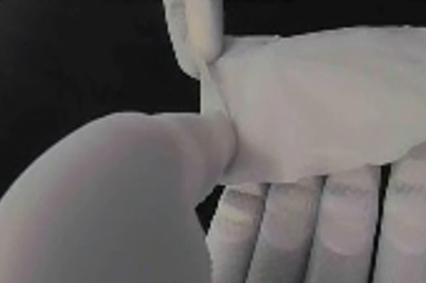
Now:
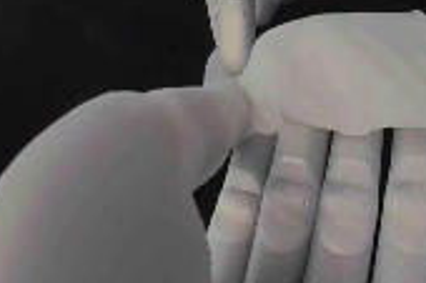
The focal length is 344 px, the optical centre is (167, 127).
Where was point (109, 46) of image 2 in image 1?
[122, 88]
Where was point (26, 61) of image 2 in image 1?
[42, 111]
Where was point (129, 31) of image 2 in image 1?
[141, 70]
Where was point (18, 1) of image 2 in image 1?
[32, 53]
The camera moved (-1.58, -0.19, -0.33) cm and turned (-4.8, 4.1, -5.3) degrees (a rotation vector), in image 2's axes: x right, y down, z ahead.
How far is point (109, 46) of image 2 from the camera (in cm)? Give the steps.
Same point in image 1: (122, 88)
Lens distortion: too large to triangulate
Depth ≈ 79.4 cm
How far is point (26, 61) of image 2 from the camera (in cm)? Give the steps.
Same point in image 1: (42, 111)
Lens distortion: too large to triangulate
Depth ≈ 86.1 cm
